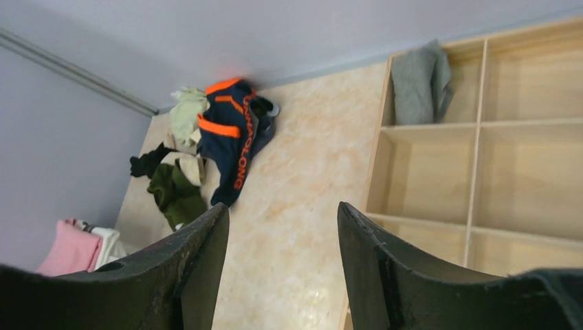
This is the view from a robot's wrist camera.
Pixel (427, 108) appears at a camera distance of 35.1 cm.
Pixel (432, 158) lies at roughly 37.2 cm from the camera.
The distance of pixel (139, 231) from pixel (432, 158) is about 67.8 cm.
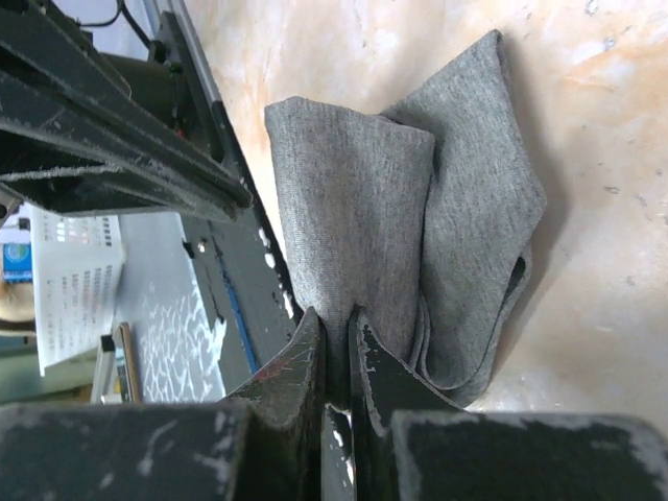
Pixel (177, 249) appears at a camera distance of 42.1 cm.
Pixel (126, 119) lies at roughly 13.1 cm from the camera.
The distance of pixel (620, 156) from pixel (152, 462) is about 11.6 cm.
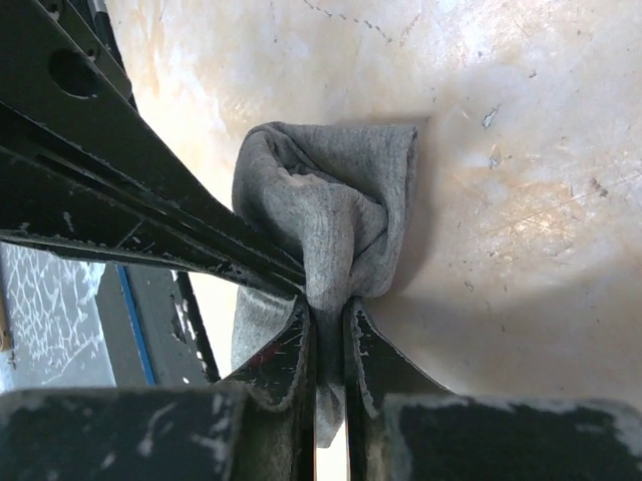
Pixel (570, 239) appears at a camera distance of 10.3 cm.
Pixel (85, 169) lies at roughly 9.3 cm from the camera.
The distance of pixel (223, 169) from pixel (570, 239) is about 15.2 cm.
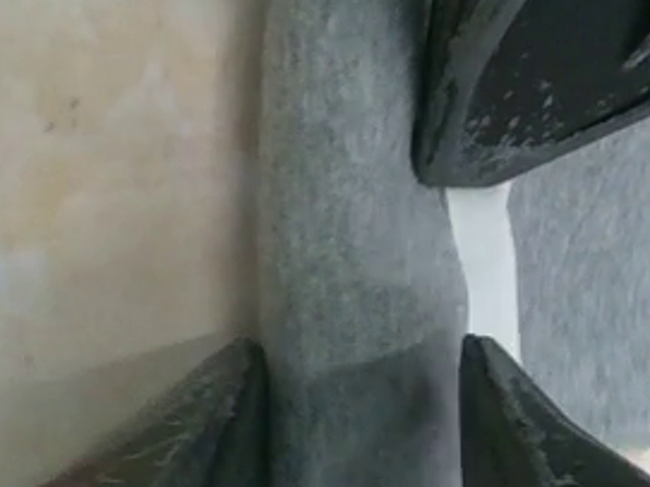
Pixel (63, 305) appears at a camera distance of 13.3 cm.
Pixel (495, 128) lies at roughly 14.0 cm from the camera.
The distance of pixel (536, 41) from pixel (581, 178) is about 7.4 cm.
